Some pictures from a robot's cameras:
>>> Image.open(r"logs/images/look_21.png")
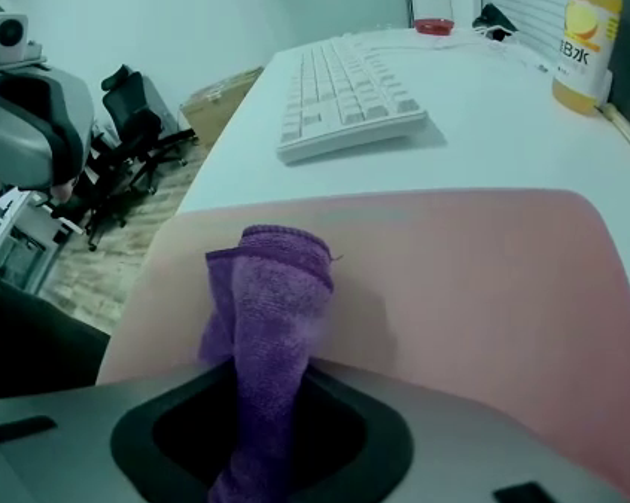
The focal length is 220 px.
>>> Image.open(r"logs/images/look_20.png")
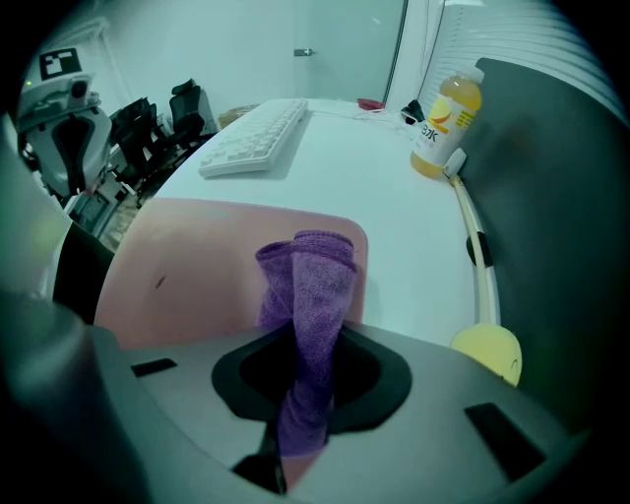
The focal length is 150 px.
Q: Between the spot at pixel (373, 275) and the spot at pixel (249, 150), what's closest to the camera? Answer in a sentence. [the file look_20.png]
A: The spot at pixel (373, 275) is nearer the lens.
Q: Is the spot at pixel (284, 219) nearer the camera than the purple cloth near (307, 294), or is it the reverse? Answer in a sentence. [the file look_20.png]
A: The purple cloth near (307, 294) is closer to the camera.
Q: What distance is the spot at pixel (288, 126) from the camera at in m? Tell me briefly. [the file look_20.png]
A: Depth: 0.230 metres.
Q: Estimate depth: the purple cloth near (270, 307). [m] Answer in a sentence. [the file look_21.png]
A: I'd estimate 0.090 metres.
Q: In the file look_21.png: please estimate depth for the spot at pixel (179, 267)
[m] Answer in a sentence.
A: It's about 0.166 metres away.
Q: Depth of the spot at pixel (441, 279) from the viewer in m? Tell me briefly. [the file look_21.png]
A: 0.126 metres.
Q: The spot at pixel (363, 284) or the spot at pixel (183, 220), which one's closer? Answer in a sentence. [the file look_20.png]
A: Pretty sure it's the spot at pixel (363, 284).
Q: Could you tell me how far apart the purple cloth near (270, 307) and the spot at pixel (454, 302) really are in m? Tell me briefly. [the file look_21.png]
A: Close to 0.099 metres.
